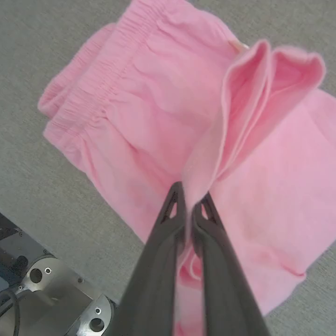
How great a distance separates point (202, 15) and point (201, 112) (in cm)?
6.3

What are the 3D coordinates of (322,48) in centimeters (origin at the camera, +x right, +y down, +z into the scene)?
(11.0, -8.6, 15.6)

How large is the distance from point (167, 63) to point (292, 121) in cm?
9.3

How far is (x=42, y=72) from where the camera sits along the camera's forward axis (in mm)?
188

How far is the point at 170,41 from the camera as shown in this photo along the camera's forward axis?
0.508 ft

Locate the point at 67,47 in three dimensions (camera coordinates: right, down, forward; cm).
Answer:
(-7.9, -9.5, 18.3)

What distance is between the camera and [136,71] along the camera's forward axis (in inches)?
6.25

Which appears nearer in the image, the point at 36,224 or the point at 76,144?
the point at 76,144

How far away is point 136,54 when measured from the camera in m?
0.157

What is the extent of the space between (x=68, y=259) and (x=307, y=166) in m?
0.201

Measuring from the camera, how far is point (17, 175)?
0.200 meters

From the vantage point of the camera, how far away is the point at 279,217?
15.4 cm

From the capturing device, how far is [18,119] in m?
0.195

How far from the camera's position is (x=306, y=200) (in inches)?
6.01

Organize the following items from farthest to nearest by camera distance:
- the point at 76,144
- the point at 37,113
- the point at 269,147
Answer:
the point at 37,113, the point at 76,144, the point at 269,147

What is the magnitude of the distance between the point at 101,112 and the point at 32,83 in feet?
0.249

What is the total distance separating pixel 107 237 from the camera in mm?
187

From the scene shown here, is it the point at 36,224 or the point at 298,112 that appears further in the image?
the point at 36,224

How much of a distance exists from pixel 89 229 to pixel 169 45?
0.151 m

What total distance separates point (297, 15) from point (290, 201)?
133mm

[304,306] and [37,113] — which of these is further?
[37,113]

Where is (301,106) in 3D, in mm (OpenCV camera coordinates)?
(91, -41, 151)

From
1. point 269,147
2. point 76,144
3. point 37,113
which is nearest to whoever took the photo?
point 269,147
